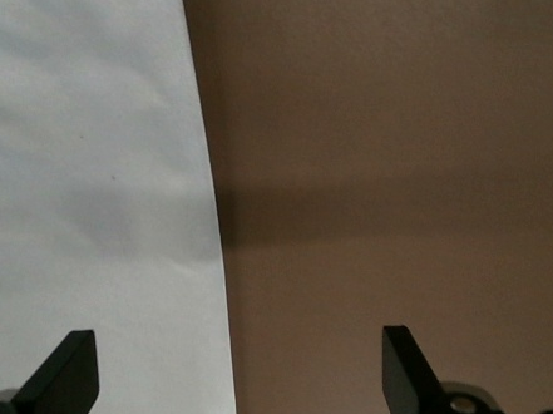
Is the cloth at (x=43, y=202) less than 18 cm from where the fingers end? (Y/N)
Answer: Y.
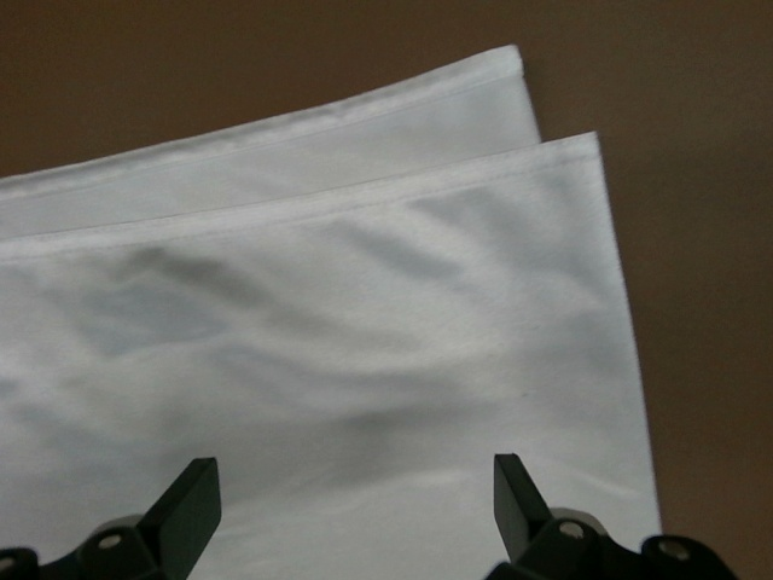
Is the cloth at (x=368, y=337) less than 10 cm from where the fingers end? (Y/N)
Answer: Y.
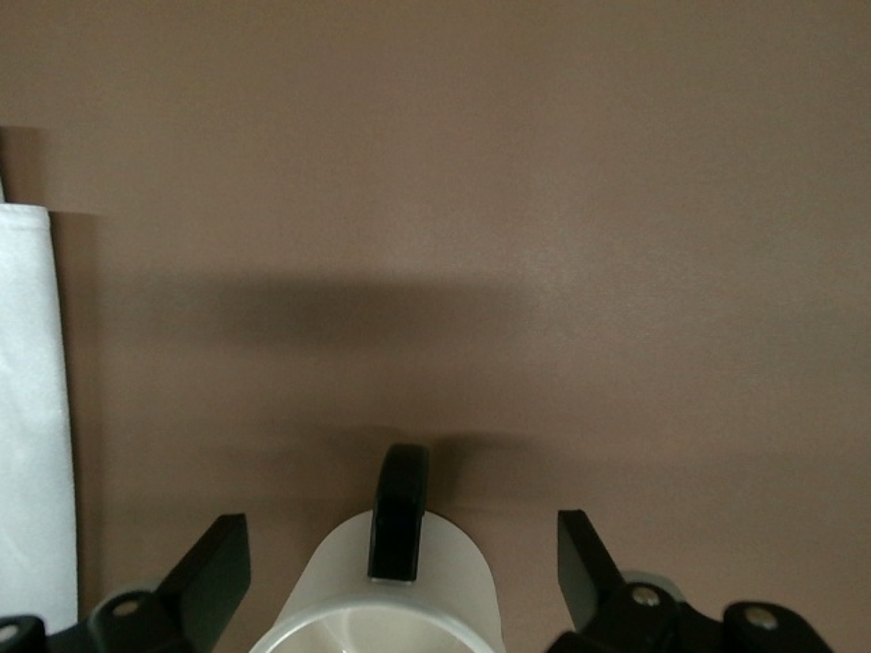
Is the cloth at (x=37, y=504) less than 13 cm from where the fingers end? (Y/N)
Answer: N.
